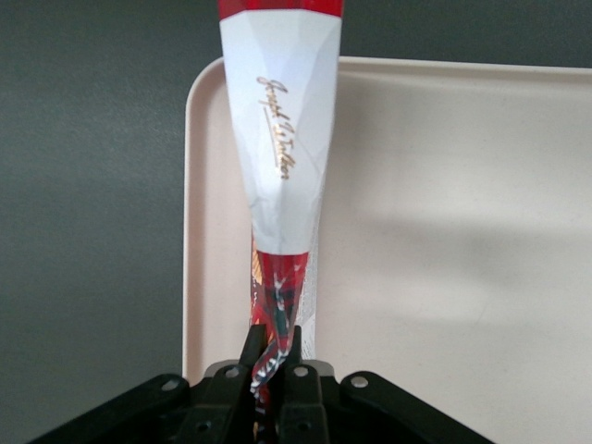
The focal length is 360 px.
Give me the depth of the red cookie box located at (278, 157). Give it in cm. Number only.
10.4
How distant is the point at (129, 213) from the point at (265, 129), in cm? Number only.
15.7
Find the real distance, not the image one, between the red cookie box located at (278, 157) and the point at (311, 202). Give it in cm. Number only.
1.6
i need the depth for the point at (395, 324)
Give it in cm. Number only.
22.6
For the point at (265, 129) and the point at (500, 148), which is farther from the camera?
point at (500, 148)
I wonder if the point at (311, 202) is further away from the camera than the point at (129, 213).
No
